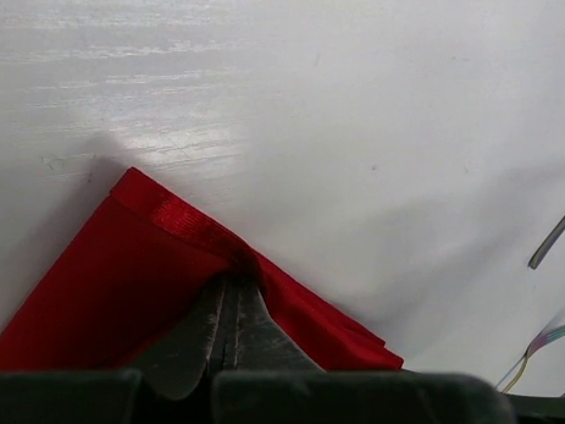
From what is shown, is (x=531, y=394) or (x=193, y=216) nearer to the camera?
(x=193, y=216)

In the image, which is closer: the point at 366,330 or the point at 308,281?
the point at 308,281

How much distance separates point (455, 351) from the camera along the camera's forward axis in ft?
1.01

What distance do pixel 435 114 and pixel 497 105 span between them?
42mm

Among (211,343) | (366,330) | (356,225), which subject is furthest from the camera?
(366,330)

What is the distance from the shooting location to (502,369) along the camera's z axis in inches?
15.48

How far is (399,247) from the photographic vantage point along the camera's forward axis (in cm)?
21.1

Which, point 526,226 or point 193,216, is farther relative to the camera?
point 526,226

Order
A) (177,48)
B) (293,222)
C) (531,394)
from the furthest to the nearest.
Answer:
(531,394)
(293,222)
(177,48)

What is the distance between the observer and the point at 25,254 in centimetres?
10.8

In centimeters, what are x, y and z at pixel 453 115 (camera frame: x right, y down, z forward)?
(6.7, -3.8, 19.3)

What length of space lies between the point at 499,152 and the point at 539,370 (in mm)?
342

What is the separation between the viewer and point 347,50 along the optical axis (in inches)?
5.68

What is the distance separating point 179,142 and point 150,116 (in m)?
0.01

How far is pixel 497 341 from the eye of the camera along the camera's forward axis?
35.2 cm

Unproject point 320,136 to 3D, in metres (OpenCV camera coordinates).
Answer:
(0.012, -0.024, 0.152)

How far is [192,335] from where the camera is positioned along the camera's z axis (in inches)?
3.70

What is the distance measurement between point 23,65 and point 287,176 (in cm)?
8.1

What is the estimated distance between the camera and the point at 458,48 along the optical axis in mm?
177

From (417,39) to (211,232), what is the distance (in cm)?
9.4

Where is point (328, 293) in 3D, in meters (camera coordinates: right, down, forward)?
(0.018, 0.033, 0.193)

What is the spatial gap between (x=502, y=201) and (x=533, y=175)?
0.090 feet

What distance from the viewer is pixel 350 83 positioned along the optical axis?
0.15 meters
